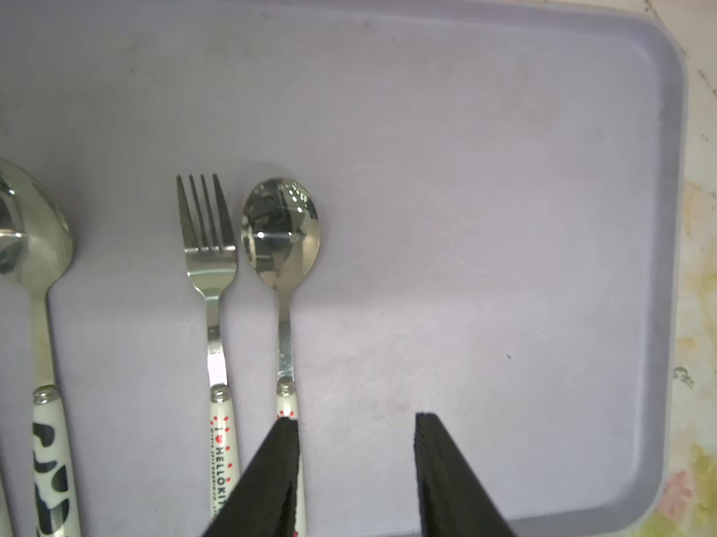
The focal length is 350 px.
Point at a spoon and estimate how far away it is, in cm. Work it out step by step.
Position in the image: (15, 220)
Edges: (3, 159), (74, 484)
Size in pixels = sqrt((74 - 3)**2 + (484 - 159)**2) = 333 px
True size ~ 13.9 cm
Distance from the camera = focal length * true size / size in pixels = 350 * 13.9 / 333 = 14.6 cm
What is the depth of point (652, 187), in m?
0.20
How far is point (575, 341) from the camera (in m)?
0.20
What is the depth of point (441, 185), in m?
0.18
